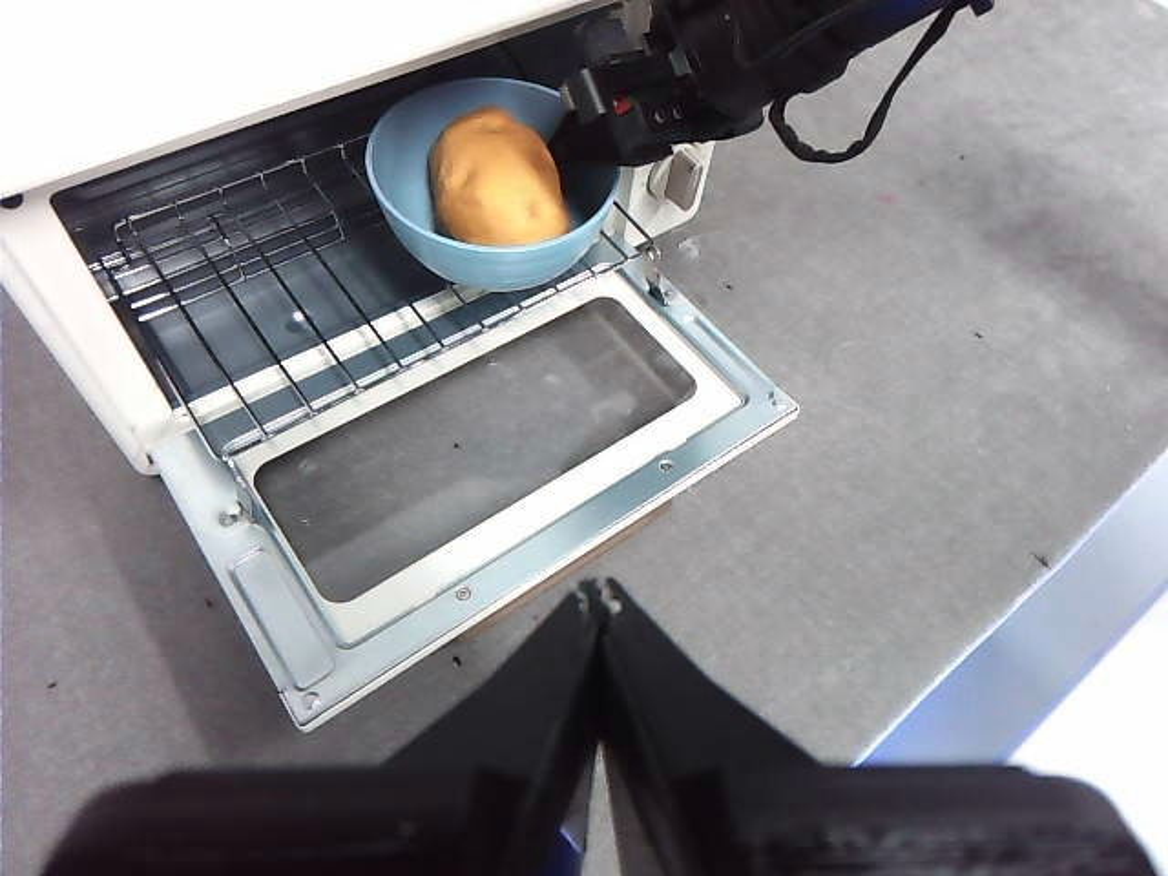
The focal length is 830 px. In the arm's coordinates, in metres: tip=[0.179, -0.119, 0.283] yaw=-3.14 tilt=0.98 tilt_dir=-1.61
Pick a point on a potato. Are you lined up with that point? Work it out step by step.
Potato: pixel (497, 177)
Where the gripper would land if it went straight down: below the image
Gap right in the image ≈ -0.040 m
Gap up in the image ≈ 0.281 m
Image right, in the arm's axes = (cos(yaw), sin(yaw)) = (cos(-3.14), sin(-3.14)) = (-1.000, -0.002)
Image up, in the arm's axes = (-sin(yaw), cos(yaw)) = (0.002, -1.000)
Move = gap right × image right + gap up × image up = -0.040 × (-1.000, -0.002) + 0.281 × (0.002, -1.000) = (0.041, -0.281) m
New position = tip + move = (0.179, -0.119) + (0.041, -0.281) = (0.220, -0.400) m
Length of the move = √(0.041² + (-0.281)²) = 0.284 m
Lined up (within 0.02 m)? 0.284 ≥ 0.02, so no
